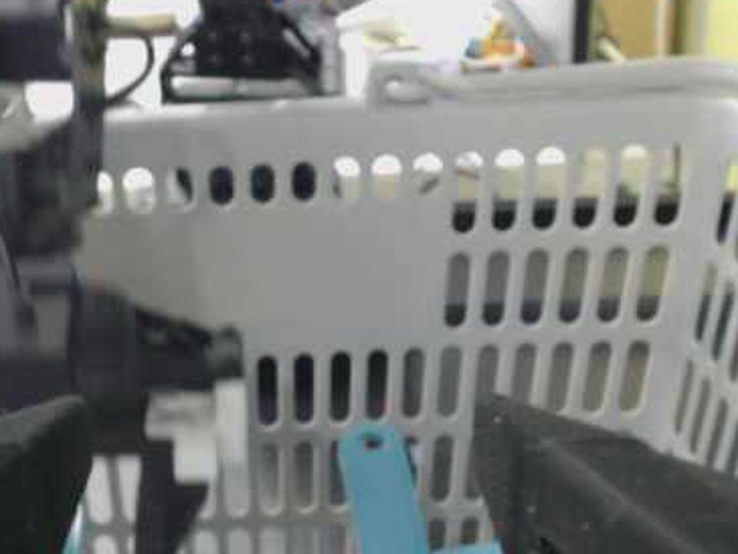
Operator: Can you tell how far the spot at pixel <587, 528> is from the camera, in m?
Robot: 0.116 m.
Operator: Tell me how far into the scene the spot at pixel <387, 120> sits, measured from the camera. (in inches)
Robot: 18.3 in.
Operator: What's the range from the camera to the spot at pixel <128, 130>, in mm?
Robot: 457 mm.
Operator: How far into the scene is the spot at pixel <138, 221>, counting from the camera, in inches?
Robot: 18.6 in.
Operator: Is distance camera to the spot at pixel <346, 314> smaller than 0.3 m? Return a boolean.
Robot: False
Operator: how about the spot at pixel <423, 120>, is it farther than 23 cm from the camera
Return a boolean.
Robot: True
